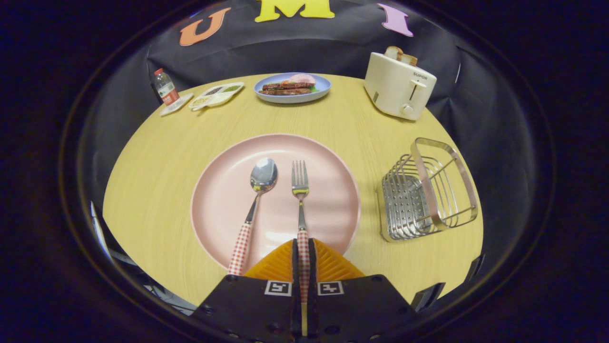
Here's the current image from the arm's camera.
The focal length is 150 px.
(1) need distance the pink plate located at (332, 157) to the point at (238, 159)
A: 23.8 centimetres
B: 6.8 centimetres
C: 3.6 centimetres
D: 12.7 centimetres
Solution: D
(2) Camera distance of the pink plate located at (332, 157)?
A: 18.8 centimetres
B: 31.8 centimetres
Solution: A
(3) is the camera less than 40 centimetres away from the fork located at (299, 190)
A: Yes
B: No
Solution: A
(4) If you measured straight from the fork located at (299, 190) to the spoon located at (259, 190) with a ruler, what would you get?
A: 4.9 centimetres
B: 3.2 centimetres
Solution: A
(5) How much more distant than the point at (191, 179) is the point at (391, 128)?
A: 4.9 centimetres
B: 1.3 centimetres
C: 9.4 centimetres
D: 2.5 centimetres
Solution: C
(6) How do the point at (382, 80) and the point at (406, 254) compare, which is closer to the camera?
A: the point at (382, 80)
B: the point at (406, 254)
Solution: B
